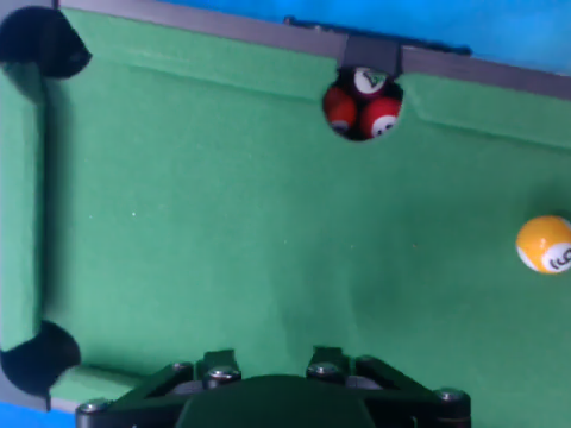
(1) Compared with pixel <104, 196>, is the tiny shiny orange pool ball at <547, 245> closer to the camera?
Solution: Yes
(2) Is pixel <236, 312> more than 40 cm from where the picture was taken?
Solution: No
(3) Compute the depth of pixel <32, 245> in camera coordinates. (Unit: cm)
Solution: ~27.1 cm
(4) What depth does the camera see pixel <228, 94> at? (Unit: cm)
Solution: ~24.8 cm
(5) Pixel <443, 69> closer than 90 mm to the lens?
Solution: No
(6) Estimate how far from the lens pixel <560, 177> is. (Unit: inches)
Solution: ~9.5 in
